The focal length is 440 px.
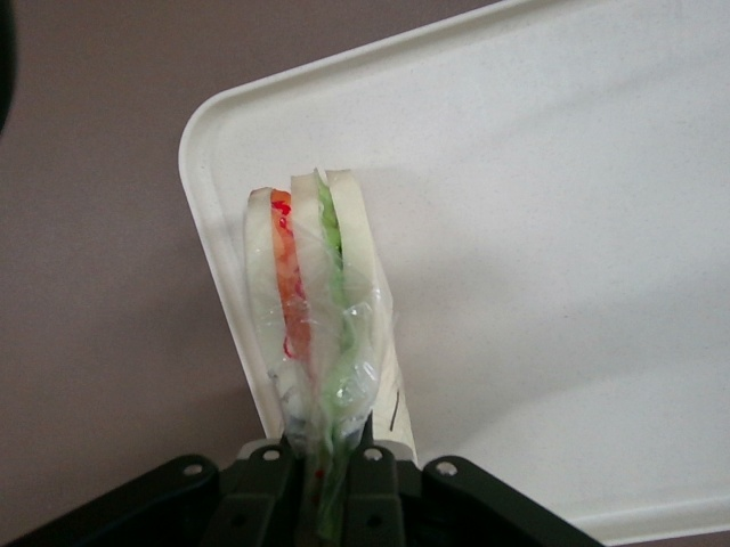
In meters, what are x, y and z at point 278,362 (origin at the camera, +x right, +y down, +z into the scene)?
(-0.027, 0.026, 0.135)

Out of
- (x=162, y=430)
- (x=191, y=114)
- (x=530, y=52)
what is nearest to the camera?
(x=530, y=52)

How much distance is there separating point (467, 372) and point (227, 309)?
0.414 ft

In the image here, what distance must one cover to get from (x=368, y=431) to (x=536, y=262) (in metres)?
0.124

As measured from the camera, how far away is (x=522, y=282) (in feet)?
0.699

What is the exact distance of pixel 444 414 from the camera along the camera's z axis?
0.754ft

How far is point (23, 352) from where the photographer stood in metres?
0.252

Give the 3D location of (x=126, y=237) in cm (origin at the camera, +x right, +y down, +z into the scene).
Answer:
(-12.8, -2.2, 23.2)

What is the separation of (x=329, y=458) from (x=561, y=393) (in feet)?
0.487

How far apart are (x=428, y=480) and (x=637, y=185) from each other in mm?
169

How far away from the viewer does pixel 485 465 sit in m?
0.233

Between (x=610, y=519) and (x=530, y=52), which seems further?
(x=610, y=519)

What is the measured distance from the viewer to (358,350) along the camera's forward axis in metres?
0.135

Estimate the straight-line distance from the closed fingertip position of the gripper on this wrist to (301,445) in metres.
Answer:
0.038

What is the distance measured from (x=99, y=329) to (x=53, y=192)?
0.077 metres

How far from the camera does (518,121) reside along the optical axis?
0.199m

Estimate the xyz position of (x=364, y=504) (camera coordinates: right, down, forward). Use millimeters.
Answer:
(-1, 46, 91)

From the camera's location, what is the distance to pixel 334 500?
0.386 ft

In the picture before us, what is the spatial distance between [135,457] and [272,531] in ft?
0.707

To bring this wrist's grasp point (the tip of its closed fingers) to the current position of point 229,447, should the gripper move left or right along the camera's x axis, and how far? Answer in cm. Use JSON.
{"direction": "left", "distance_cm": 6.6}

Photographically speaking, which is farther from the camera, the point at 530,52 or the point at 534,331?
the point at 534,331

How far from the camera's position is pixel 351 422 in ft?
0.411

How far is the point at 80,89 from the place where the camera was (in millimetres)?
219

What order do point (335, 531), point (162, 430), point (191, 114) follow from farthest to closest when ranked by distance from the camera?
point (162, 430)
point (191, 114)
point (335, 531)

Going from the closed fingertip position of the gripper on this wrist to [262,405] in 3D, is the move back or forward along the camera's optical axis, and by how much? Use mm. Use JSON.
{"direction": "forward", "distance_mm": 73}

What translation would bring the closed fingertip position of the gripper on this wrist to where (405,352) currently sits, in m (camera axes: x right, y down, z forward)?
(0.031, -0.015, 0.062)

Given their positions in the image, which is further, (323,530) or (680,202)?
(680,202)
